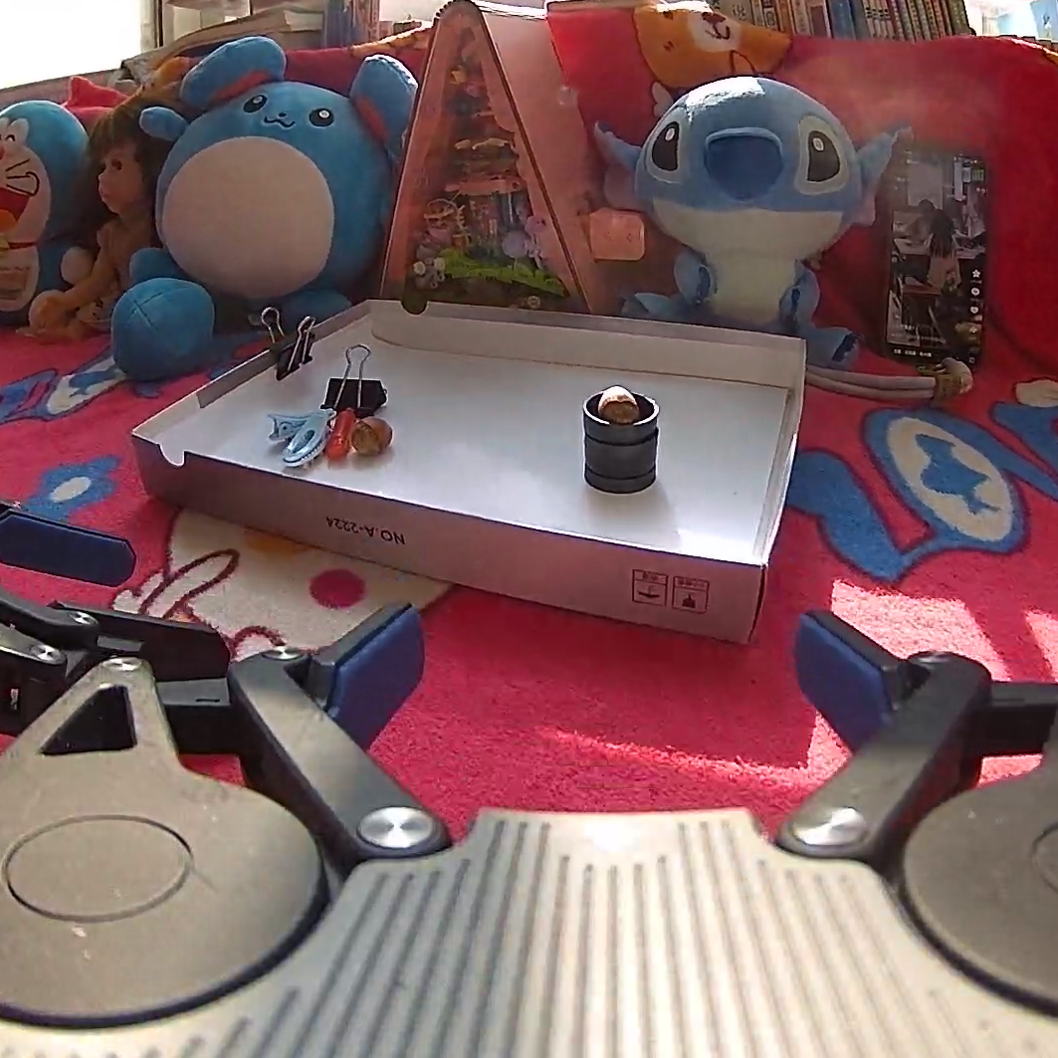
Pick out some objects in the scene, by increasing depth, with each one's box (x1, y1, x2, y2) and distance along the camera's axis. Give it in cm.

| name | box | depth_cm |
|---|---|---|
| black cylindrical container | [583, 392, 659, 494] | 32.8 |
| black binder clip | [321, 343, 387, 419] | 39.8 |
| black binder clip | [261, 307, 315, 381] | 41.6 |
| Doraemon plush toy | [597, 77, 900, 366] | 42.2 |
| white cardboard box lid | [132, 301, 805, 568] | 45.3 |
| Doraemon plush toy | [111, 37, 416, 380] | 48.0 |
| book | [877, 148, 988, 367] | 48.3 |
| doll | [28, 90, 171, 339] | 51.1 |

